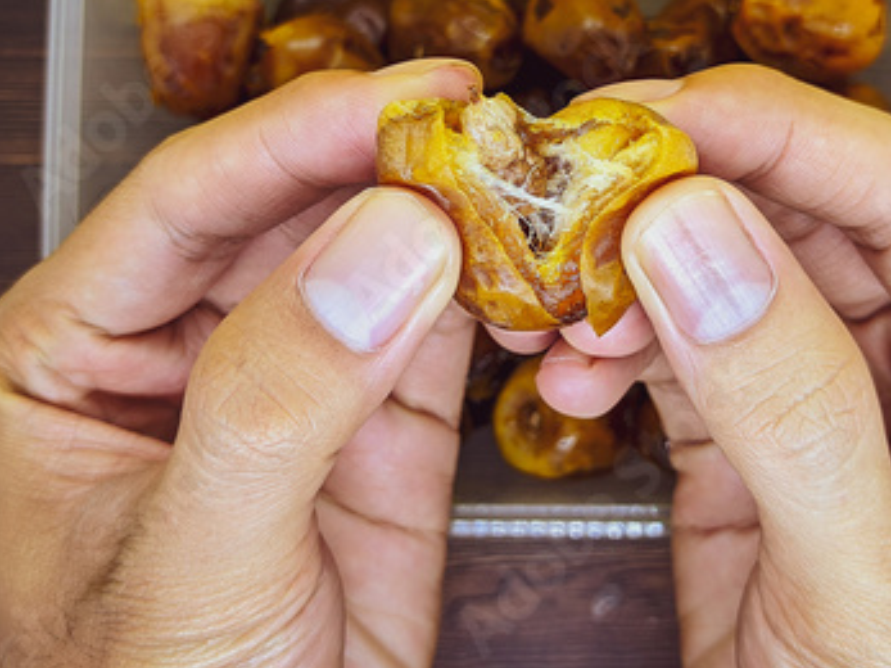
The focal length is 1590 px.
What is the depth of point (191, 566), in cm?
21.7
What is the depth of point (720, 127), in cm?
24.0
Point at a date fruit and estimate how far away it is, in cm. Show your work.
Location: (535, 199)
Opposite edges: (378, 142), (620, 229)
Apparent size = √((620 − 378)² + (229 − 142)²) = 257 px
True size ≈ 3.4 cm
Distance = focal length × true size / apparent size = 1590 × 3.4 / 257 = 21.0 cm
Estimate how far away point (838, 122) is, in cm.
24.1
